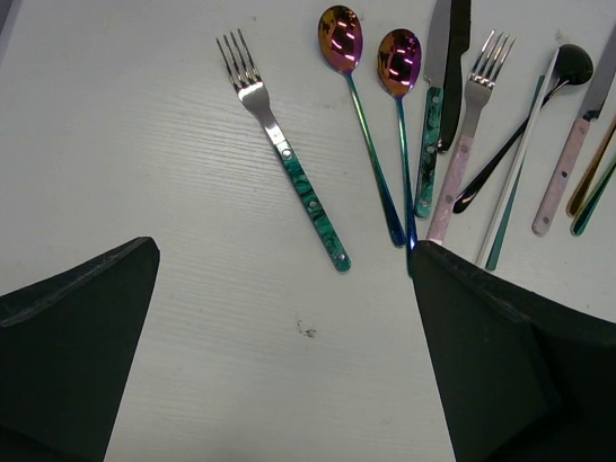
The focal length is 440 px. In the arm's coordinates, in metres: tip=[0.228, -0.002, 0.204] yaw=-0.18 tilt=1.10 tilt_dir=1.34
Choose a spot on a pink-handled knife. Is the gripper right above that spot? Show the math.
Pink-handled knife: pixel (596, 95)
Going straight down, the gripper lands at: (265, 274)
Offset right in the picture ≈ 0.296 m
Offset up in the picture ≈ 0.164 m
Picture right, in the arm's axes = (cos(yaw), sin(yaw)) = (cos(-0.18), sin(-0.18)) = (0.984, -0.179)
Picture up, in the arm's axes = (-sin(yaw), cos(yaw)) = (0.179, 0.984)
Move = offset right × picture right + offset up × picture up = 0.296 × (0.984, -0.179) + 0.164 × (0.179, 0.984) = (0.321, 0.108) m
New position = tip + move = (0.228, -0.002) + (0.321, 0.108) = (0.549, 0.106) m
Distance to move = √(0.321² + 0.108²) = 0.339 m
Lined up (within 0.02 m)? 0.339 ≥ 0.02, so no
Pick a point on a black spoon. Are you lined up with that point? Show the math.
Black spoon: pixel (573, 64)
Going straight down, the gripper lands at: (265, 274)
Offset right in the picture ≈ 0.270 m
Offset up in the picture ≈ 0.186 m
Picture right, in the arm's axes = (cos(yaw), sin(yaw)) = (cos(-0.18), sin(-0.18)) = (0.984, -0.179)
Picture up, in the arm's axes = (-sin(yaw), cos(yaw)) = (0.179, 0.984)
Move = offset right × picture right + offset up × picture up = 0.270 × (0.984, -0.179) + 0.186 × (0.179, 0.984) = (0.299, 0.135) m
New position = tip + move = (0.228, -0.002) + (0.299, 0.135) = (0.527, 0.133) m
Distance to move = √(0.299² + 0.135²) = 0.328 m
Lined up (within 0.02 m)? 0.328 ≥ 0.02, so no
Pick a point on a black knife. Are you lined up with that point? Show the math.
Black knife: pixel (458, 44)
Going straight down, the gripper lands at: (265, 274)
Offset right in the picture ≈ 0.166 m
Offset up in the picture ≈ 0.203 m
Picture right, in the arm's axes = (cos(yaw), sin(yaw)) = (cos(-0.18), sin(-0.18)) = (0.984, -0.179)
Picture up, in the arm's axes = (-sin(yaw), cos(yaw)) = (0.179, 0.984)
Move = offset right × picture right + offset up × picture up = 0.166 × (0.984, -0.179) + 0.203 × (0.179, 0.984) = (0.200, 0.170) m
New position = tip + move = (0.228, -0.002) + (0.200, 0.170) = (0.428, 0.168) m
Distance to move = √(0.200² + 0.170²) = 0.262 m
Lined up (within 0.02 m)? 0.262 ≥ 0.02, so no
